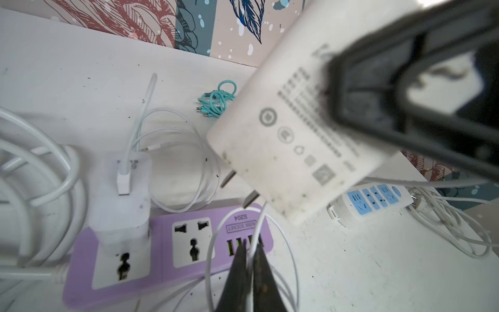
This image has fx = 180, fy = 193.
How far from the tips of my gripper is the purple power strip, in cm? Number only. 11.3
